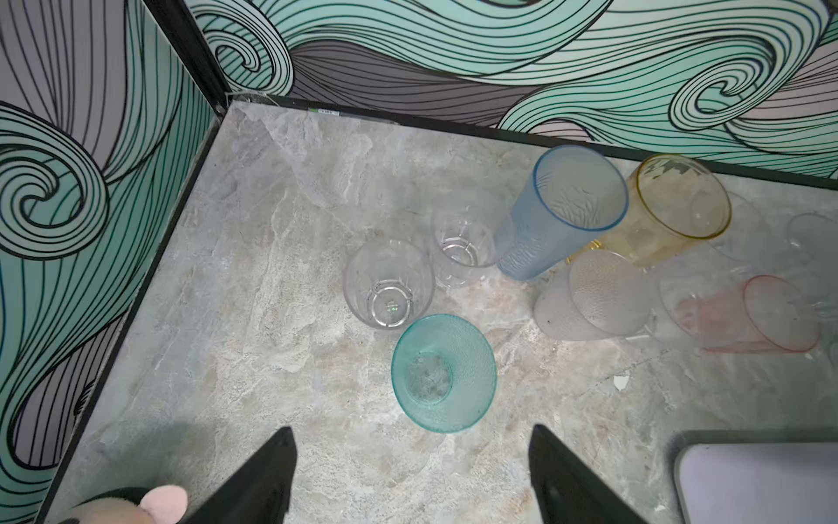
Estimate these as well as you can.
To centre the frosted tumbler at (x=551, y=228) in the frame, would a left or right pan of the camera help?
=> Right.
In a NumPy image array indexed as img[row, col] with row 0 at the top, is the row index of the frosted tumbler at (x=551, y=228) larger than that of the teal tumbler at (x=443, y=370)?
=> No.
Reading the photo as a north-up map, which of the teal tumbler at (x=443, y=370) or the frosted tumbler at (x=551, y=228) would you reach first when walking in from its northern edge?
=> The frosted tumbler.
